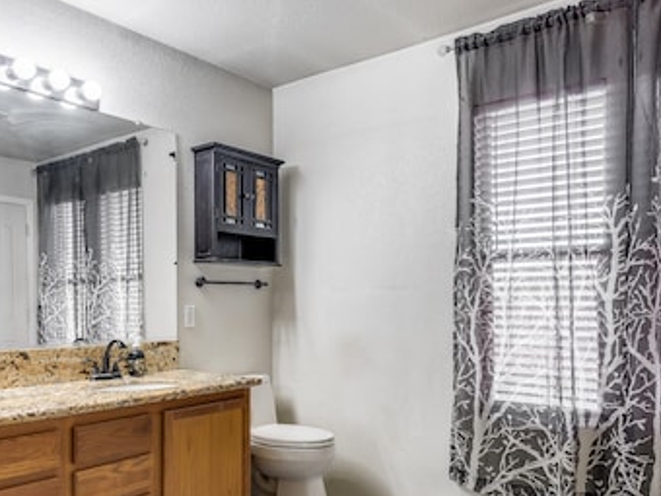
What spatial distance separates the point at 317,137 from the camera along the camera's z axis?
3.53 m

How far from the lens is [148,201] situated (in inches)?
118

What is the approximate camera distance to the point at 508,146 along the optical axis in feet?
9.29

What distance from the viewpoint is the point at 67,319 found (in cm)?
263

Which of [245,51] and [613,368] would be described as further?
[245,51]

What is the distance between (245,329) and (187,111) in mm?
1220

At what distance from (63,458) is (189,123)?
1846 millimetres

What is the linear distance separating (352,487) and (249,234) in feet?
4.87

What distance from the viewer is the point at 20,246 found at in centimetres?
251

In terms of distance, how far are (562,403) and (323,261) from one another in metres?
1.47

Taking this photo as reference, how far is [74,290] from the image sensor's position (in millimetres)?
2650

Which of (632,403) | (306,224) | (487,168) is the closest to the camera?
(632,403)

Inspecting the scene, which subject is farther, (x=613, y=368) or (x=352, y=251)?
(x=352, y=251)

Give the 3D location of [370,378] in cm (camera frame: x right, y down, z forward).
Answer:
(21, 70, 323)

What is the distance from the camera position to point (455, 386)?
285 cm

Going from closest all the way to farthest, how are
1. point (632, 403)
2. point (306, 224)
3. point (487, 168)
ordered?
1. point (632, 403)
2. point (487, 168)
3. point (306, 224)

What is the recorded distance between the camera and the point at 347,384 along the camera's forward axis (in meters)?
3.30

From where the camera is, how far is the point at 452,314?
297 centimetres

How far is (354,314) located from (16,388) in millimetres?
1698

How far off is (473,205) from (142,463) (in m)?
1.82

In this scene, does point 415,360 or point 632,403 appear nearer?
point 632,403

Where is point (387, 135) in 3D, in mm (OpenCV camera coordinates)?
(294, -578, 3266)

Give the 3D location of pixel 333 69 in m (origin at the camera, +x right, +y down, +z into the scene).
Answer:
(0.01, -0.97, 3.48)
